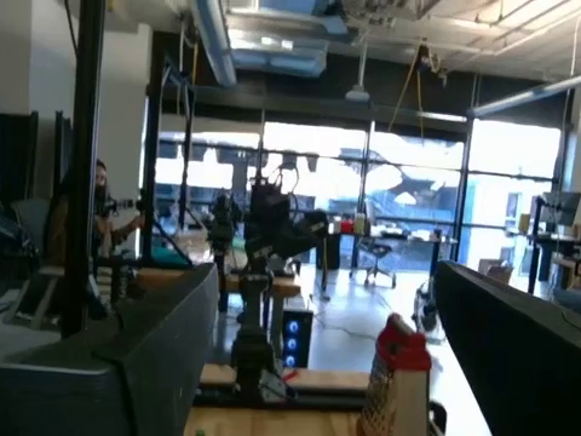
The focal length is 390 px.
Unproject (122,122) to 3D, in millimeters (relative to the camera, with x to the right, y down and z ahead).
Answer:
(-1796, -1020, 4233)

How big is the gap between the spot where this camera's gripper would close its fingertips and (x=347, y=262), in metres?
4.967

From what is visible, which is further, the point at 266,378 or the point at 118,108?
the point at 118,108

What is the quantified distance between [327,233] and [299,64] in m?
4.695

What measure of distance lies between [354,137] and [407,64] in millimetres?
1247

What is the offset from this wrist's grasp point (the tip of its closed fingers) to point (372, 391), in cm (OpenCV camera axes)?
(14.8, 32.4, 66.3)

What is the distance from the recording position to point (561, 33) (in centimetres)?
411.2

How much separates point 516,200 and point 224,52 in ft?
13.772

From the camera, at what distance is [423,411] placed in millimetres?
698

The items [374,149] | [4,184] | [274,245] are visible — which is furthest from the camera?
[374,149]

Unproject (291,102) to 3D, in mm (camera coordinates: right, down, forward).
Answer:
(11, -1549, 5258)

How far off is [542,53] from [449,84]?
1.103m

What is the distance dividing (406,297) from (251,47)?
3595 mm

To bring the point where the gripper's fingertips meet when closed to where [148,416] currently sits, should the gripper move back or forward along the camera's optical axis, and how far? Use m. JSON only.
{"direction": "back", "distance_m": 0.043}

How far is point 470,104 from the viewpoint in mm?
5237

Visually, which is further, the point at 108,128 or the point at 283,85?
the point at 283,85

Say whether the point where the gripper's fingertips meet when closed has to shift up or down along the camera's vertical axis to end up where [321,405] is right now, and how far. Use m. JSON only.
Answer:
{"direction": "down", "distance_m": 0.389}

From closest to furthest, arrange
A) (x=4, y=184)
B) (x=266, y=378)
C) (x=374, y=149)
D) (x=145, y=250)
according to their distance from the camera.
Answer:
1. (x=266, y=378)
2. (x=145, y=250)
3. (x=4, y=184)
4. (x=374, y=149)

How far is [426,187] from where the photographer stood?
205.78 inches

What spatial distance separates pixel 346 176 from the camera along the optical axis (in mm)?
5205

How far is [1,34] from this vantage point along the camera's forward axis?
3.252 m

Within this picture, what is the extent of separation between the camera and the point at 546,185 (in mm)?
5198

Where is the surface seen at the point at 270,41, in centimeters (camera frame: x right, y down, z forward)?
(-23.9, -212.5, 472.0)

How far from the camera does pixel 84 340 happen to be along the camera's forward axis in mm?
65

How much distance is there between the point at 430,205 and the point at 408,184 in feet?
1.317

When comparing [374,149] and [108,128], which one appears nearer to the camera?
[108,128]

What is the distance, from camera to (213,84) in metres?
5.234
